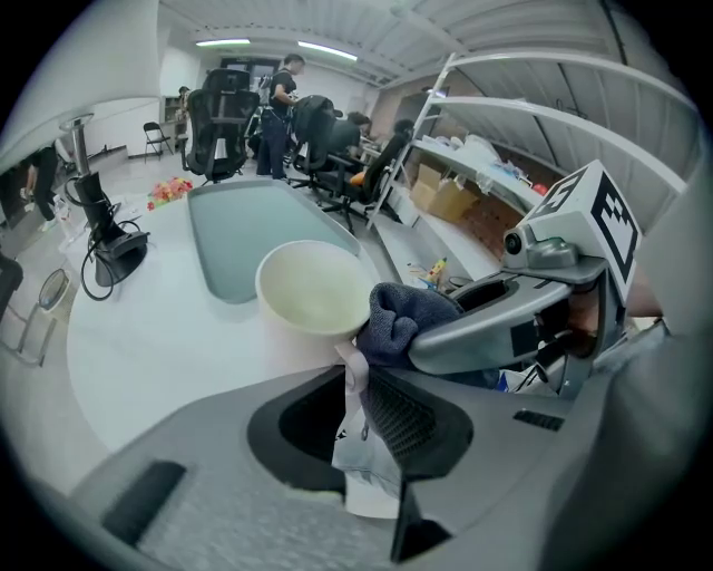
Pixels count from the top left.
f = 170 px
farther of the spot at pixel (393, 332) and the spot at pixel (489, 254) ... the spot at pixel (489, 254)
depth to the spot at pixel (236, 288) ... 17.6 centimetres
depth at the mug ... 13.8 centimetres
